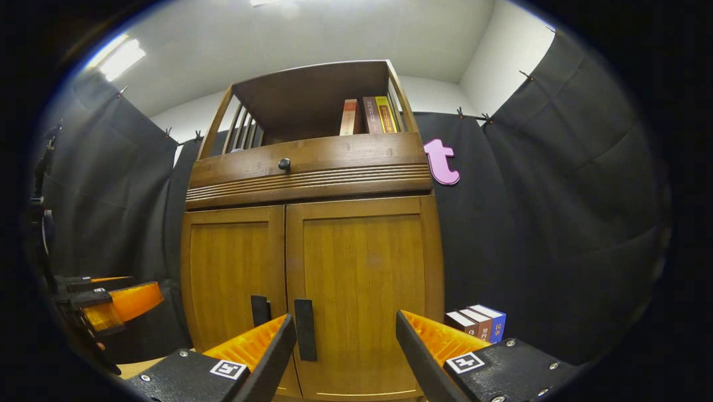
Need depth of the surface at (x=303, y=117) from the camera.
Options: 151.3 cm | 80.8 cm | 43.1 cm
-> 80.8 cm
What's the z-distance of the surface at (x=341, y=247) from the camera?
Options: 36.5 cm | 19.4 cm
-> 36.5 cm
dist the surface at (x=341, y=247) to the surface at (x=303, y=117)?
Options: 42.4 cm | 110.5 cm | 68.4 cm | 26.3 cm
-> 68.4 cm
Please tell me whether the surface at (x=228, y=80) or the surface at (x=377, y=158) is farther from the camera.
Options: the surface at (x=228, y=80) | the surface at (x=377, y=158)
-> the surface at (x=228, y=80)
